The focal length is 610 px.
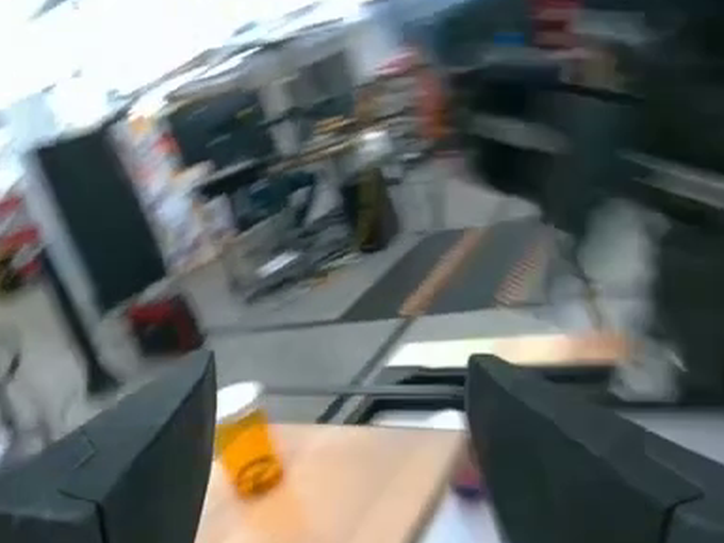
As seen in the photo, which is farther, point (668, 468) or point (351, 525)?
point (351, 525)

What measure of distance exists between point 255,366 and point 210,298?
172.4 centimetres

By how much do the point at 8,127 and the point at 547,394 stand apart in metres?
4.73

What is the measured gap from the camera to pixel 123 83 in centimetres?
423.3

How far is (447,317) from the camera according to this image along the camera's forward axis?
9.808 ft

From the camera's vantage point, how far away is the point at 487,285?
3.22 meters

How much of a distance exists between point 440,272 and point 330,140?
5.361 ft

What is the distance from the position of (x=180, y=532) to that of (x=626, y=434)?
2.31 inches

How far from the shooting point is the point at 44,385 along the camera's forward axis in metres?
3.45

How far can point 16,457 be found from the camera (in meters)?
2.81

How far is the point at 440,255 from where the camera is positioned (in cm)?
393.7

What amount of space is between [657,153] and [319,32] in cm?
471.6

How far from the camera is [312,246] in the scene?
460.4 cm

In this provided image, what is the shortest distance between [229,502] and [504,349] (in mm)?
475

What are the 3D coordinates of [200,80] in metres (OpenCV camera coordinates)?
(-1.197, -1.411, 4.390)

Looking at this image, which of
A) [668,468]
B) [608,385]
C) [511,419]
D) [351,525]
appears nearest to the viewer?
[668,468]

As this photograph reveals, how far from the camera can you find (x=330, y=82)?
4.67 meters

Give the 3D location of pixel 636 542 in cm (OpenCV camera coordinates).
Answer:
(2.8, 2.8, 6.6)

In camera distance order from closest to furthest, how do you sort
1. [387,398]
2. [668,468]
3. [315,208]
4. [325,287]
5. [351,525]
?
[668,468] → [351,525] → [387,398] → [325,287] → [315,208]

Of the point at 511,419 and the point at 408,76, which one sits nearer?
the point at 511,419

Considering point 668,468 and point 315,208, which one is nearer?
point 668,468

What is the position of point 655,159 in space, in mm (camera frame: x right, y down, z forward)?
(96, -37, 216)

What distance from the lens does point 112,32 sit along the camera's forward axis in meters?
4.10
